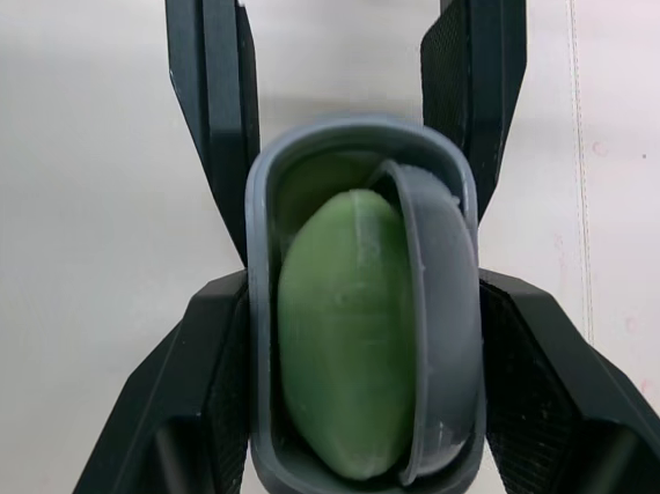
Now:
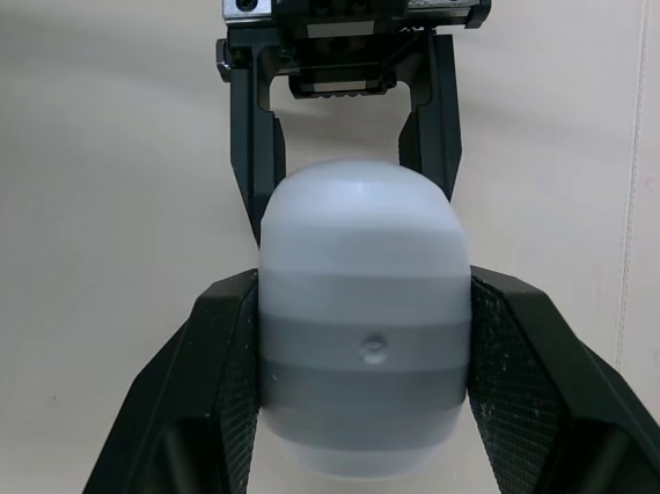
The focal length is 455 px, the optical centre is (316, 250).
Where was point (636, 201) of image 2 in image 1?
[586, 168]
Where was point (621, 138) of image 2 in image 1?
[562, 104]
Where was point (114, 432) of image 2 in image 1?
on the gripper
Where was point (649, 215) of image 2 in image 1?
[600, 181]
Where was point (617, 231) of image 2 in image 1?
[572, 201]
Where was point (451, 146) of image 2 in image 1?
moved
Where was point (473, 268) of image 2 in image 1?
on the gripper
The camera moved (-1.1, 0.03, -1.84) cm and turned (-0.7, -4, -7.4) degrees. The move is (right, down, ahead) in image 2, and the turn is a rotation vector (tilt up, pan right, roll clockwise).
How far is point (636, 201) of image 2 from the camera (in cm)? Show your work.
Match in image 1: (586, 168)
Lens distortion: small
Without the rotation = (586, 168) rotated by (0.7, 4, 7.4) degrees = (641, 198)
Parallax in x = 641 - 636 = 5 px, too small to triangulate
Estimated depth ≈ 23.0 cm
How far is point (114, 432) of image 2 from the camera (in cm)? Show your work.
Match in image 1: it moves with the camera, so can't triangulate
Estimated depth ≈ 6.0 cm
